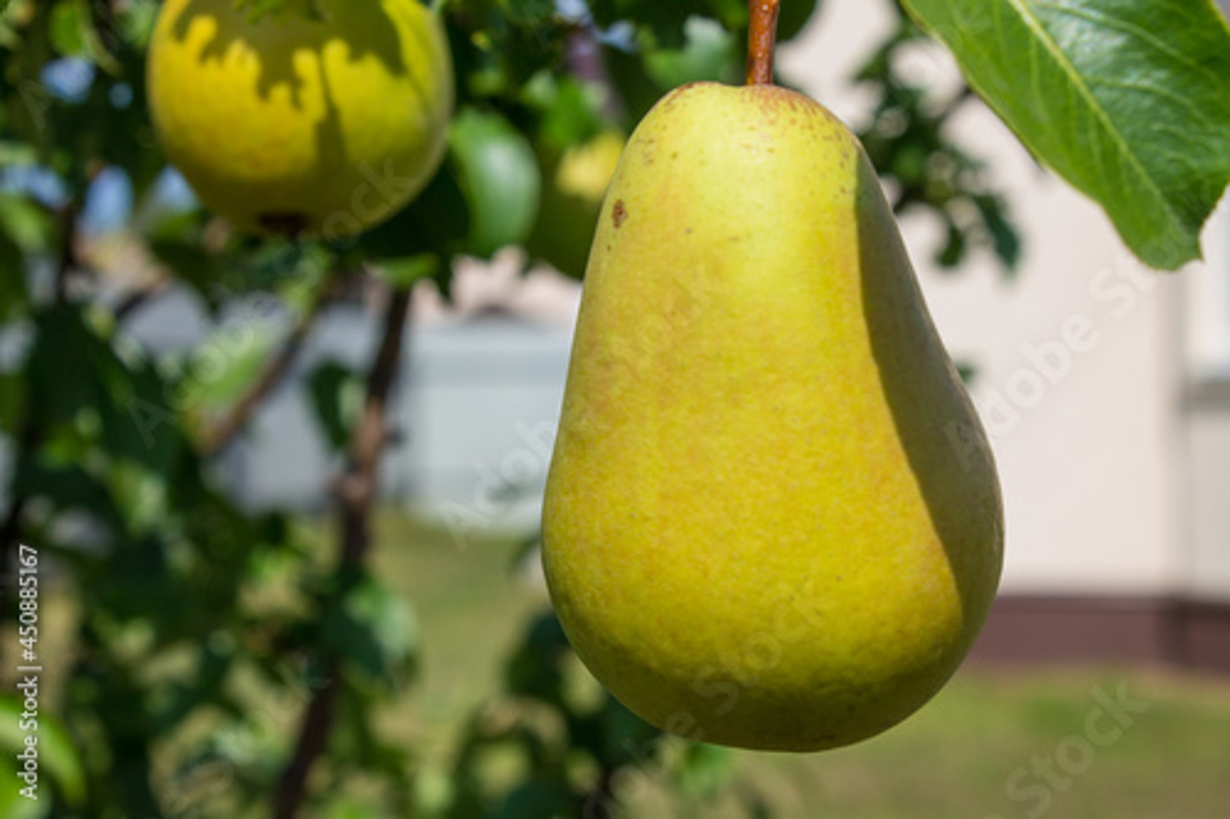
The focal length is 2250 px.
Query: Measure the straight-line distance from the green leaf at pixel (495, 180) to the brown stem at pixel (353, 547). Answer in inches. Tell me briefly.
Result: Best guess: 6.8 inches.
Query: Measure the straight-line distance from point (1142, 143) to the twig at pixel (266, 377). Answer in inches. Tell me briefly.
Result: Best guess: 17.4 inches.
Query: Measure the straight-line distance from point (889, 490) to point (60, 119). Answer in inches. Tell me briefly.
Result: Best guess: 11.2 inches.
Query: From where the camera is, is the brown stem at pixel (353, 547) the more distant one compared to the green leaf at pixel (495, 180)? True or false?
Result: true
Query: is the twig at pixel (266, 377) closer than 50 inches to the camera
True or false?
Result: true
